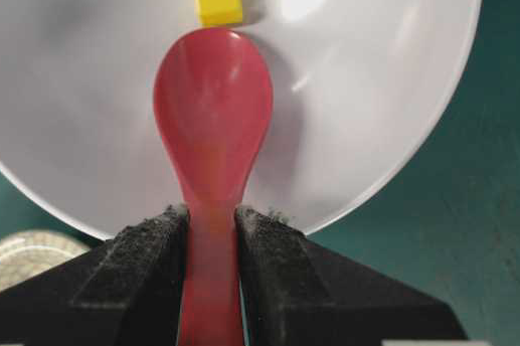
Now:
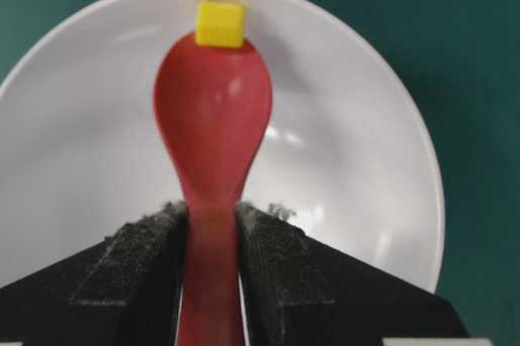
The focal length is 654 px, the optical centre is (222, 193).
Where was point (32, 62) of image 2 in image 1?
out of view
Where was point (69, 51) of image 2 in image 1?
out of view
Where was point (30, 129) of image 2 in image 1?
out of view
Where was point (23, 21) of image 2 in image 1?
out of view
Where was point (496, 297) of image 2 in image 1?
out of view
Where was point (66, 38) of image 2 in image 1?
out of view
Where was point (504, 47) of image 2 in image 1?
out of view
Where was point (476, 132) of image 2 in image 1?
out of view
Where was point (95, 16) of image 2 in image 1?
out of view
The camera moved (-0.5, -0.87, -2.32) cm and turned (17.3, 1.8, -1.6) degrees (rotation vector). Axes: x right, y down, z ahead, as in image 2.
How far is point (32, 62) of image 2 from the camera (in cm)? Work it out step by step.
Match in image 1: out of view, so can't triangulate
Estimated depth ≈ 21.2 cm
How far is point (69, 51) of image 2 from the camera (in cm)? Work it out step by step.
Match in image 1: out of view, so can't triangulate
Estimated depth ≈ 21.9 cm
